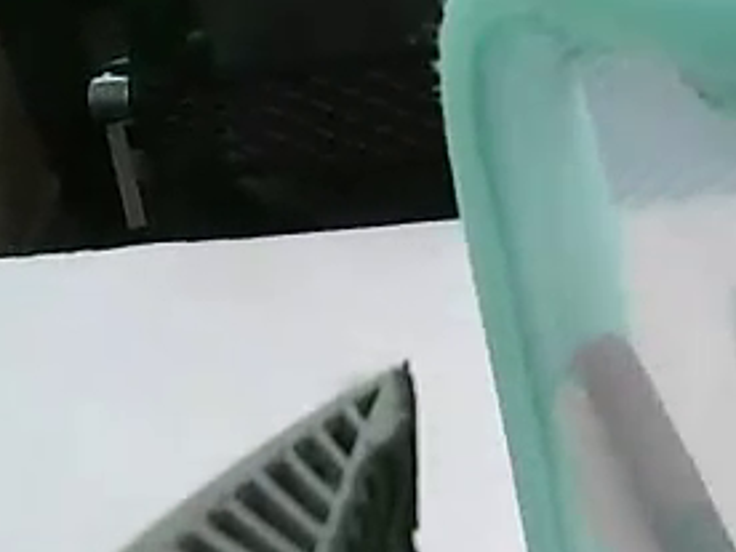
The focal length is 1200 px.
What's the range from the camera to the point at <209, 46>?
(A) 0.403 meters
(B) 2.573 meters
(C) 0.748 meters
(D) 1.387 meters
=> (C)
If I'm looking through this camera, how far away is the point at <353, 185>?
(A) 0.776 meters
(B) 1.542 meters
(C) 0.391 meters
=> (A)
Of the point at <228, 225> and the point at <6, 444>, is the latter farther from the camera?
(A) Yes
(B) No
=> (B)
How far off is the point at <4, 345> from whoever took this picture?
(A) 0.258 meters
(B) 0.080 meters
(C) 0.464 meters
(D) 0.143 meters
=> (C)
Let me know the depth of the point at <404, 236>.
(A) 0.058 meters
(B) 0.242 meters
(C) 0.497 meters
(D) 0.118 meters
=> (C)
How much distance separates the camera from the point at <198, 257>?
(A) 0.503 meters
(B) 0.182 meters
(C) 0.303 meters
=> (A)
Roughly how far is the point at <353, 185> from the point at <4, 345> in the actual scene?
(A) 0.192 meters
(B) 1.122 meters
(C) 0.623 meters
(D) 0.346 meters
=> (D)
